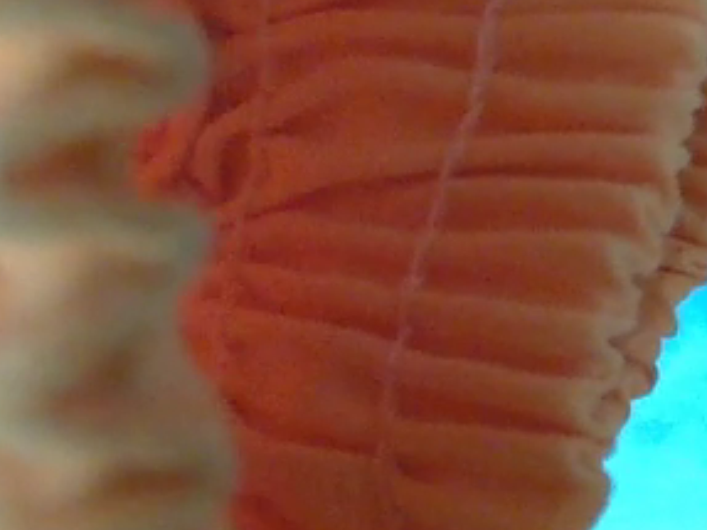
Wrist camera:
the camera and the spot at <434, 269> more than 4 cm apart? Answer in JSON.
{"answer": true}

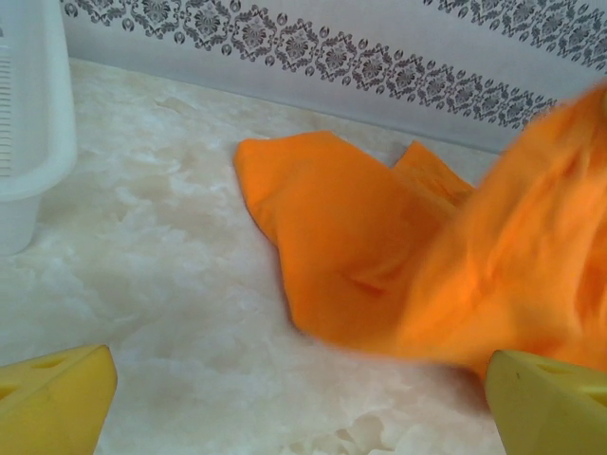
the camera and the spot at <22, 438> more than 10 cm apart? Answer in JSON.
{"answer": false}

